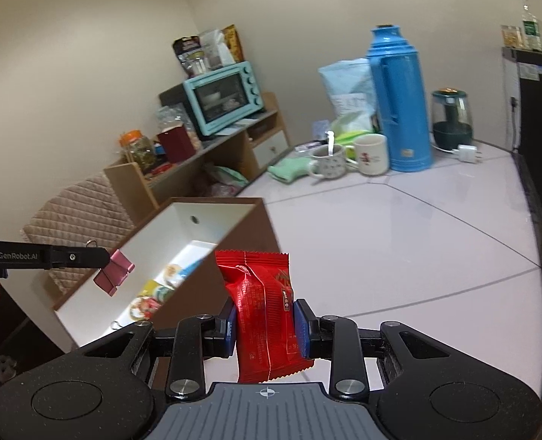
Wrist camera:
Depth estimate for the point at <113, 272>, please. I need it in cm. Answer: 23.5
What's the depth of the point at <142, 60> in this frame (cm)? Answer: 119.6
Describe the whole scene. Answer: A black two-fingered gripper reaches over a white counter, with a shiny red object between its fingers. An open box with a few items inside sits to the left, where another dark gripper or tool holds something reddish-pink. Mugs, bags, a blue jug and a glass kettle stand toward the back, near a shelf with a microwave and jars.
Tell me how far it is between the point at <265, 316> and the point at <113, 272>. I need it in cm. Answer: 18.5
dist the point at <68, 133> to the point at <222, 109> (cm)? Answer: 75.6
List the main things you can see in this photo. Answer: A robot gripper, a red packet-like item, an open box, a tall blue jug, mugs, bags, a microwave and a glass kettle are in view on and around a white counter.
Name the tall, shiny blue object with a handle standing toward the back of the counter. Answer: A blue jug or thermos flask
